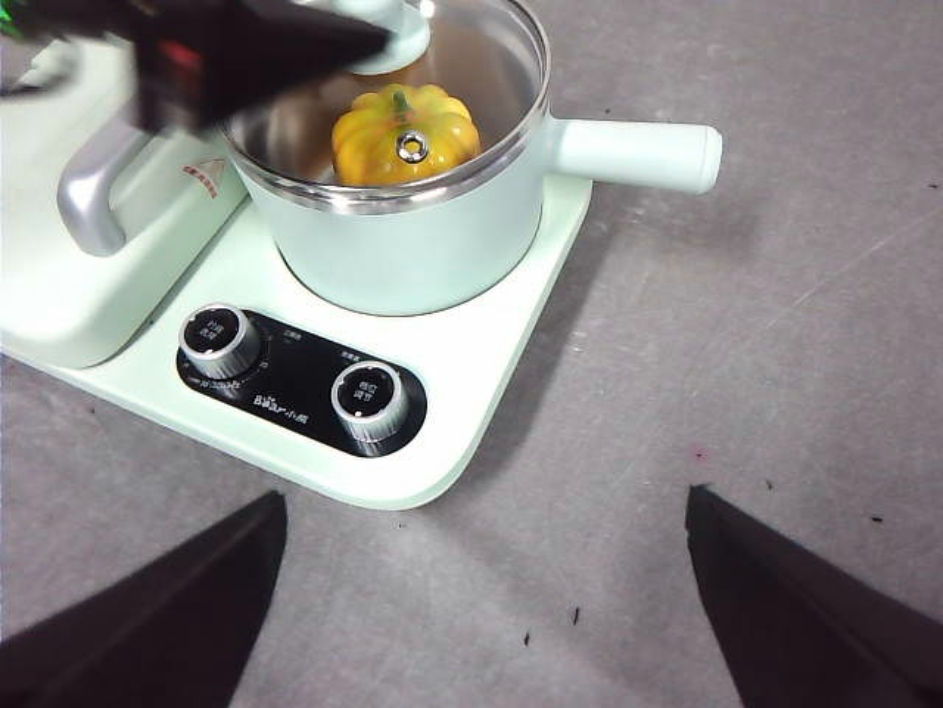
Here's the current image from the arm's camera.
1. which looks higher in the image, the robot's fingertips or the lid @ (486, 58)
the lid @ (486, 58)
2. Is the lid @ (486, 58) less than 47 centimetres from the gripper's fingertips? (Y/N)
Y
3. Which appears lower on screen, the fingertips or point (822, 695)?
point (822, 695)
